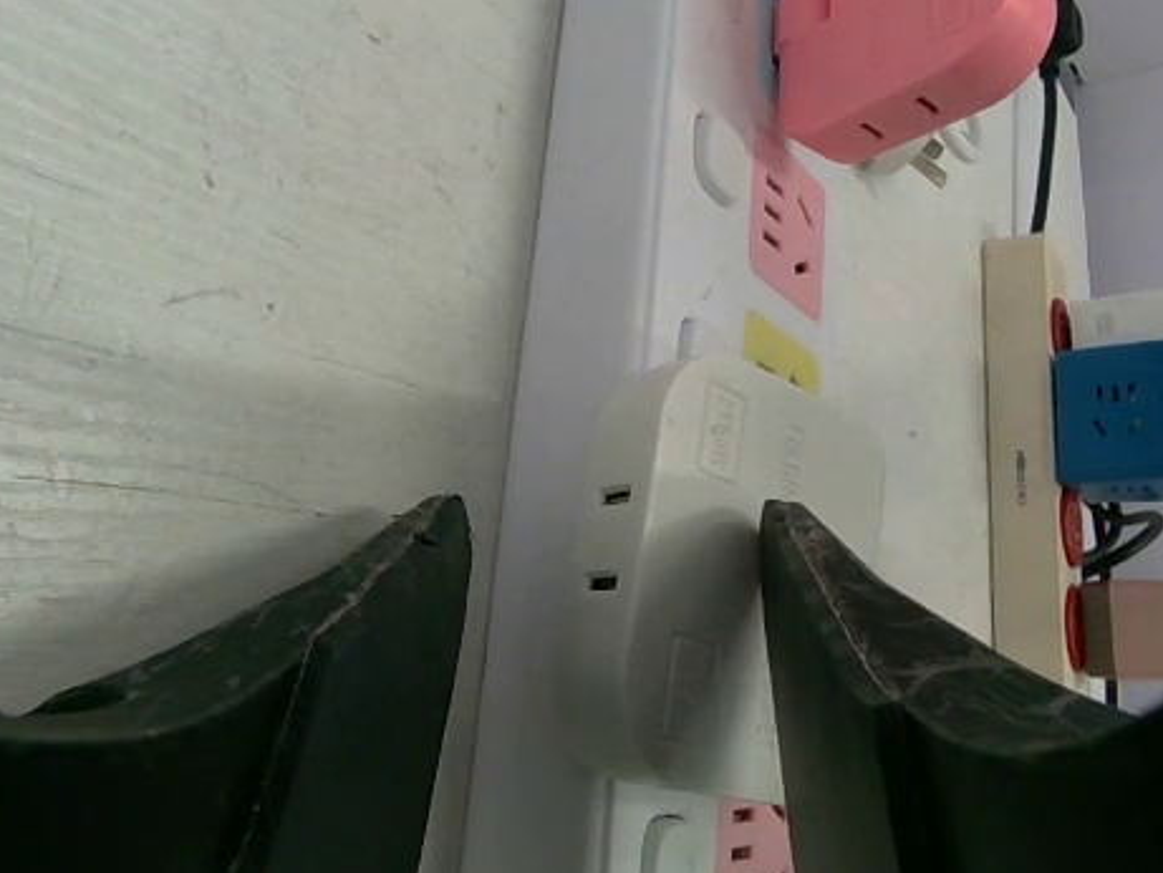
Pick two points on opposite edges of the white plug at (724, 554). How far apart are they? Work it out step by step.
Physical size ≈ 6.6 cm
Endpoints: (688, 787), (754, 366)
Apparent size = sqrt((754 - 688)^2 + (787 - 366)^2) = 426 px
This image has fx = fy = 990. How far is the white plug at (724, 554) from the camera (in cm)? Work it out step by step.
Depth = focal length * physical size / apparent size = 990 * 6.6 / 426 = 15.3 cm
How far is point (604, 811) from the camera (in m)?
0.143
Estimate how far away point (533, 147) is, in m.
0.192
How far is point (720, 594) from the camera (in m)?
0.153
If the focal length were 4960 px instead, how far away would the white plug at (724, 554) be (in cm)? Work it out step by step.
Depth = focal length * physical size / apparent size = 4960 * 6.6 / 426 = 76.8 cm
